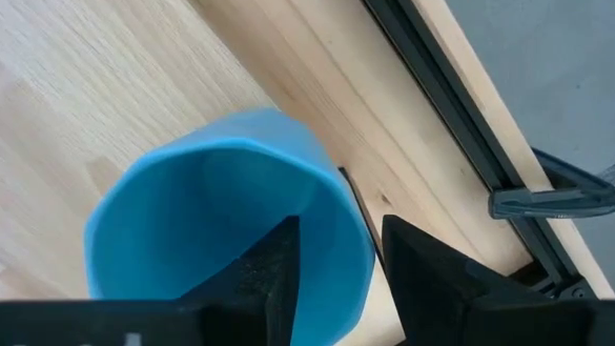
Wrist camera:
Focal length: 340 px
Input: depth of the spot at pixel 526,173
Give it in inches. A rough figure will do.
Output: Around 10in
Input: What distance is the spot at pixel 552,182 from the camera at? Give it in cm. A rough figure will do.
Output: Around 25cm
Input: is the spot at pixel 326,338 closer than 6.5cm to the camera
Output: Nope
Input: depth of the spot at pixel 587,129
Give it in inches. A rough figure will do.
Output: Around 44in
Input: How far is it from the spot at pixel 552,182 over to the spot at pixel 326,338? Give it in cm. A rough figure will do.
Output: Around 23cm
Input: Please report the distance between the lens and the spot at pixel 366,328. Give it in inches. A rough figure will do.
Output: Around 12in
